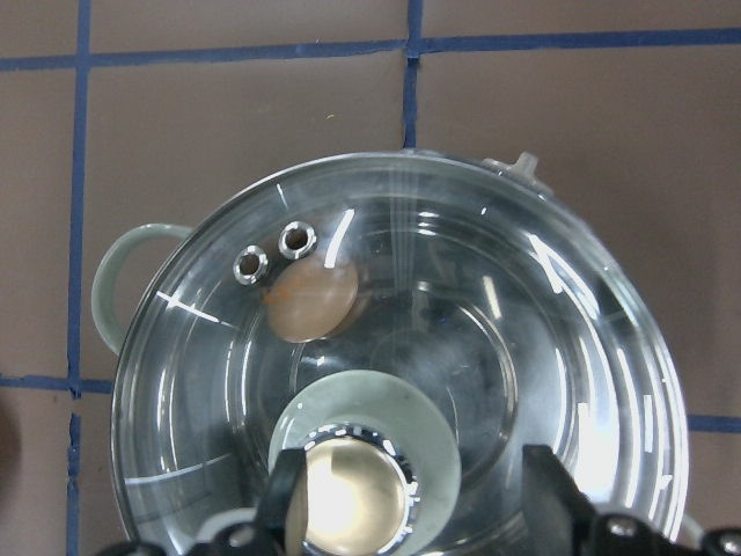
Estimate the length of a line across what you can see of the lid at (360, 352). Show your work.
Physical size ~ 23.2 cm
Endpoints: (122, 352), (667, 352)
Size in the image = 667 - 122 = 545 px
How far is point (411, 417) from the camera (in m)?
0.19
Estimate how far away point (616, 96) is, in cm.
33.7
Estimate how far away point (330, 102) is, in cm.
36.5
